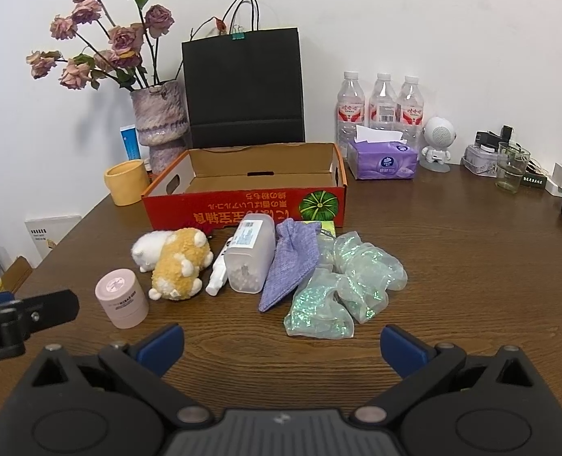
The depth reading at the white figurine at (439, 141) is 25.1 inches.
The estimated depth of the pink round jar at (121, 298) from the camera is 11.6 inches.
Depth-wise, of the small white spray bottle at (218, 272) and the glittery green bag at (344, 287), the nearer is the glittery green bag.
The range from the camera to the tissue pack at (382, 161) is 23.5 inches.
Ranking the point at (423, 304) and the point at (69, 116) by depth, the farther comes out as the point at (69, 116).
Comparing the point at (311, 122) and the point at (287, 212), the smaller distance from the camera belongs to the point at (287, 212).
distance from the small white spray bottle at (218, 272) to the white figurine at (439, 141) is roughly 23.6 inches
